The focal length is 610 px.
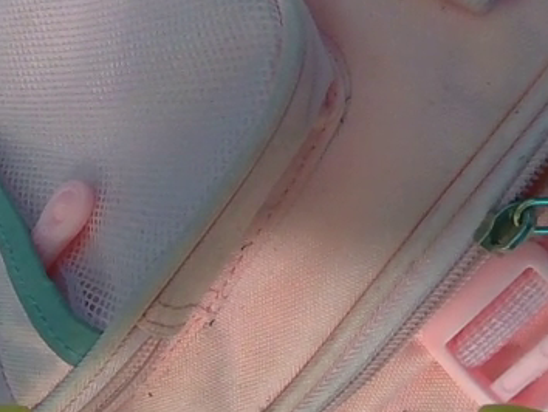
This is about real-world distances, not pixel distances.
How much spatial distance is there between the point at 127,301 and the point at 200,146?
39mm

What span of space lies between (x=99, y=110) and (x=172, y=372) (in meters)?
0.068

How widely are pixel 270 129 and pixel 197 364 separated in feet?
0.190

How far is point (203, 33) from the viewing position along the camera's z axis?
5.37 inches

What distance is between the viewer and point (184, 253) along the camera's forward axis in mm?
130

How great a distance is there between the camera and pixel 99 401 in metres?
0.140

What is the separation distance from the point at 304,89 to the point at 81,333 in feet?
0.254

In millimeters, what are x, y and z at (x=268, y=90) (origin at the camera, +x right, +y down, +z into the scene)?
(-1, -24, 125)

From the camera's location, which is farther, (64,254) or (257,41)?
(64,254)

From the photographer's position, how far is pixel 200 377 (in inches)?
5.56

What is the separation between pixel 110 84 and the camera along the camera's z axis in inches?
5.99

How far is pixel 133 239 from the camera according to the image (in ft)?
0.464

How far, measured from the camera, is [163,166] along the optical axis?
0.139 metres

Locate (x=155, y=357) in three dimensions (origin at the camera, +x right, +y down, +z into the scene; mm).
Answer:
(-27, 35, 138)

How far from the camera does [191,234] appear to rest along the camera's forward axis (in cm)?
13.0
